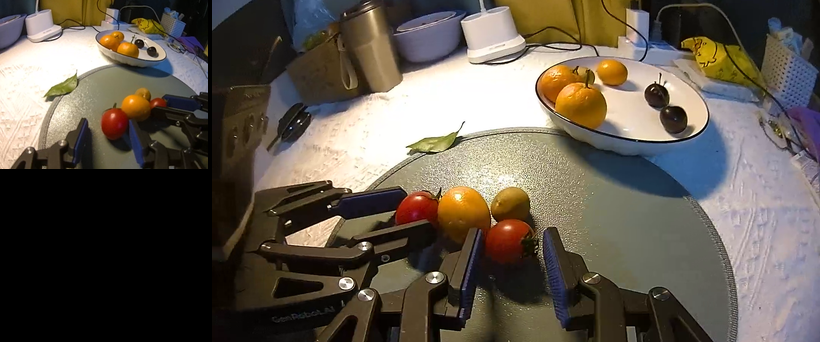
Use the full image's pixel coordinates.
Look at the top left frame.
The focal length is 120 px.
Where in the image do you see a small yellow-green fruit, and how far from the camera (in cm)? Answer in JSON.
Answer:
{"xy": [143, 93], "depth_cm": 14.7}

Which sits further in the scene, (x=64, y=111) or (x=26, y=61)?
(x=26, y=61)

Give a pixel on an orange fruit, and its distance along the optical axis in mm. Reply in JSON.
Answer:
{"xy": [136, 107], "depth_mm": 123}

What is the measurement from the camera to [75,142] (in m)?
0.076

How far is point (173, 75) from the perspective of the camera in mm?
243

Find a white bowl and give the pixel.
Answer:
[160,59]

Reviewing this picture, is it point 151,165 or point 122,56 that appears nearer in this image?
point 151,165

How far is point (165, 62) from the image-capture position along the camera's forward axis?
0.283 meters

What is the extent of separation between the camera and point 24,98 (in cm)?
13.8

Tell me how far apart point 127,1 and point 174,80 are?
452 mm

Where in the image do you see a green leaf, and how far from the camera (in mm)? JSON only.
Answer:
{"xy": [63, 87], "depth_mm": 161}

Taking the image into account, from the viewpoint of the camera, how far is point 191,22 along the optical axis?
0.693 m

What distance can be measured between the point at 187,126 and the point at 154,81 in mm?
136

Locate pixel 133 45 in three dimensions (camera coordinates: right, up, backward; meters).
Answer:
(0.056, 0.075, -0.206)

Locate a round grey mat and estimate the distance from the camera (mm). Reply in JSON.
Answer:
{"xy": [107, 159], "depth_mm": 101}

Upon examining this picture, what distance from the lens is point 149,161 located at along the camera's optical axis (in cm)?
5.8

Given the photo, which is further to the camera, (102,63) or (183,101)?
(102,63)

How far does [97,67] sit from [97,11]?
29.7 cm

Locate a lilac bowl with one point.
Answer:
(7, 30)

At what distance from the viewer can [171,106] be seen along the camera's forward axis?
14.4cm

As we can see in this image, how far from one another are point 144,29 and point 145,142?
1.365 ft

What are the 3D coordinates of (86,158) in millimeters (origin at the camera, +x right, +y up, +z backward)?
(-19, -77, -99)

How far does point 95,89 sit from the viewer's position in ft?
0.559
